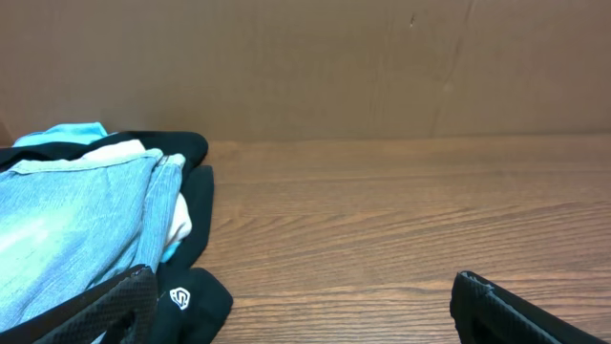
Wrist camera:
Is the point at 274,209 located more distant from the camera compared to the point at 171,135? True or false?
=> false
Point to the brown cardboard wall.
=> 382,67
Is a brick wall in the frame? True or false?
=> false
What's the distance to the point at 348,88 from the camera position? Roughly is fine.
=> 58 cm
